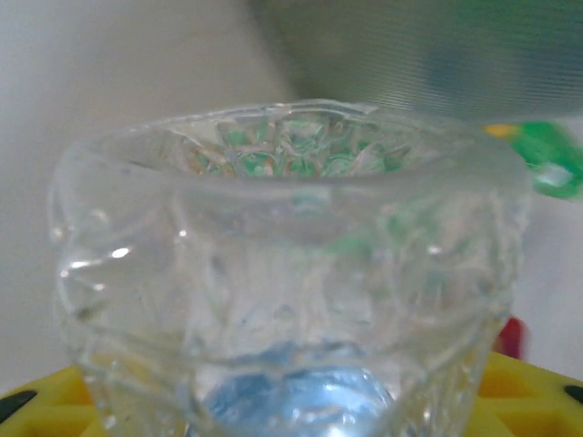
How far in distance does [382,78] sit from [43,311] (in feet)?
0.66

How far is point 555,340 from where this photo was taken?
45.9 cm

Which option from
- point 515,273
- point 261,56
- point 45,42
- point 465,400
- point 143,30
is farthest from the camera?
point 515,273

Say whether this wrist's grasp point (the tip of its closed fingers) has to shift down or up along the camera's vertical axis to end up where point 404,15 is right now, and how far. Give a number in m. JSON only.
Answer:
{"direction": "up", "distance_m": 0.114}

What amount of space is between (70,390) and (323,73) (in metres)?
0.18

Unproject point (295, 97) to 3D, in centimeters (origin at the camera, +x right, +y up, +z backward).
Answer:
(0.2, 7.9, -23.4)

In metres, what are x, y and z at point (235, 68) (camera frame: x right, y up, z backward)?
(-0.034, 0.090, -0.214)

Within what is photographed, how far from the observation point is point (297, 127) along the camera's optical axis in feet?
0.76

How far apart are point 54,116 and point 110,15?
2.31 inches

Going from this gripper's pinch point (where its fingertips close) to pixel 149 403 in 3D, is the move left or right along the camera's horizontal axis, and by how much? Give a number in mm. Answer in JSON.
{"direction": "left", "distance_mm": 26}

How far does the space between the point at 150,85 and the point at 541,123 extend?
31.5cm

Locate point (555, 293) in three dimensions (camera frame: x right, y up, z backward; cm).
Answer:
(33.4, -9.6, -45.0)

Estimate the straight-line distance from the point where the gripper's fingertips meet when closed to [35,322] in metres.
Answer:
0.15

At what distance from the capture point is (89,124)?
0.18 meters

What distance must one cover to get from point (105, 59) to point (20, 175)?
6.9 cm

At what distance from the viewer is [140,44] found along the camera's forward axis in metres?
0.19

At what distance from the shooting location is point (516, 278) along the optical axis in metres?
0.39

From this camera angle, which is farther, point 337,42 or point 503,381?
point 337,42

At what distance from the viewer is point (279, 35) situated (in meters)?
0.20

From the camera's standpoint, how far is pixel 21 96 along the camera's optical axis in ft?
0.53

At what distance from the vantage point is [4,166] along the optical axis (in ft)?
0.53

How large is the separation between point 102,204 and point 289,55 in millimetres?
131

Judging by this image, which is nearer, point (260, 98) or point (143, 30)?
point (143, 30)

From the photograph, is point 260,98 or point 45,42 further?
point 260,98

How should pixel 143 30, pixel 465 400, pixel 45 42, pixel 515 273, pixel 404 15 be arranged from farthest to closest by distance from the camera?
pixel 515 273 → pixel 143 30 → pixel 45 42 → pixel 404 15 → pixel 465 400

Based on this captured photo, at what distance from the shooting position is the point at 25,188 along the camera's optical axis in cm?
16.6

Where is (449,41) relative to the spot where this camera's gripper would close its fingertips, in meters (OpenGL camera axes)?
(0.058, 0.102, -0.041)
